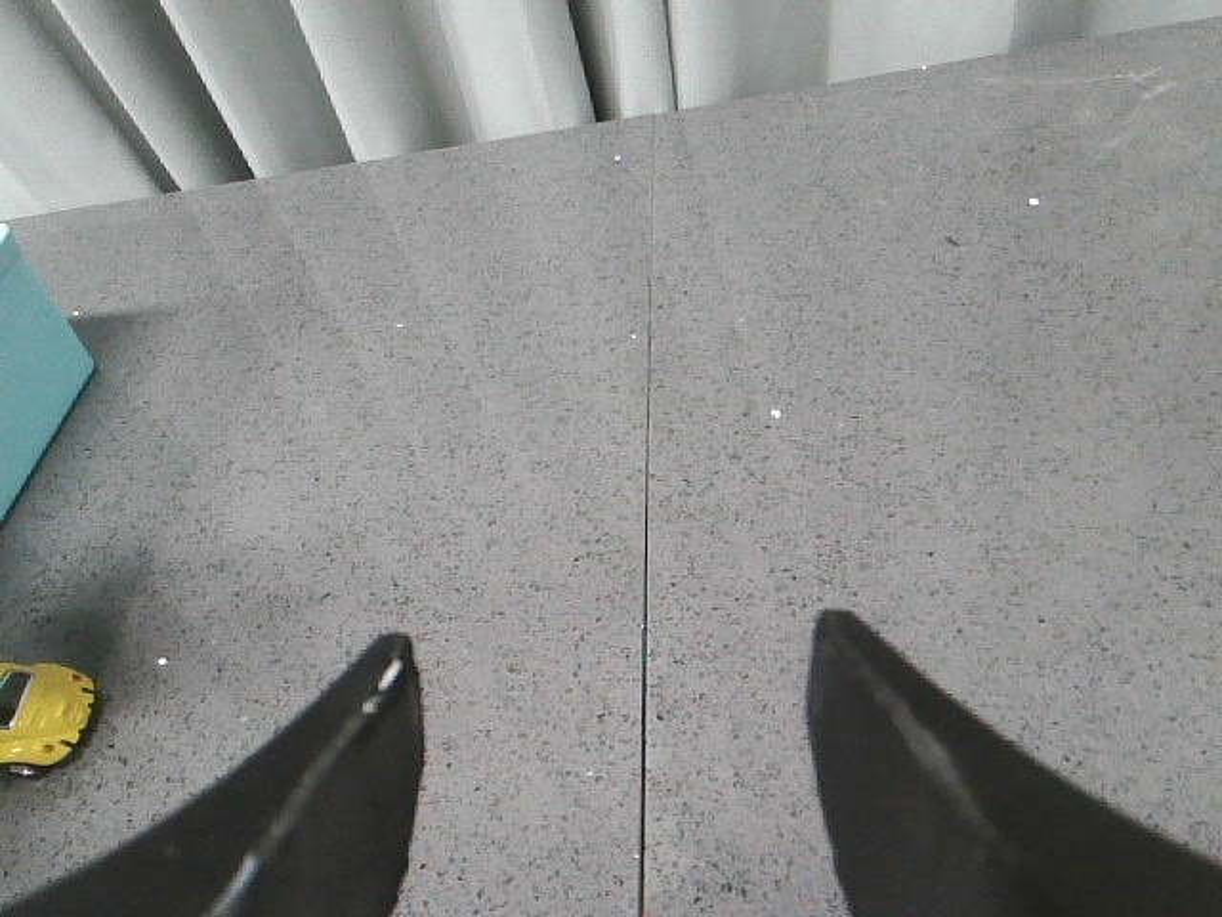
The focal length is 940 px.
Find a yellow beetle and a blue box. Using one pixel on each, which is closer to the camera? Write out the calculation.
Yellow beetle: at (44, 696), depth ≈ 40.0 cm
Blue box: at (44, 358), depth ≈ 54.8 cm
Depths: 40.0 < 54.8
Answer: yellow beetle
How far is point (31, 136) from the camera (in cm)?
70.2
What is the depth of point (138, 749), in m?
0.405
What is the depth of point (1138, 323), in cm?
45.2
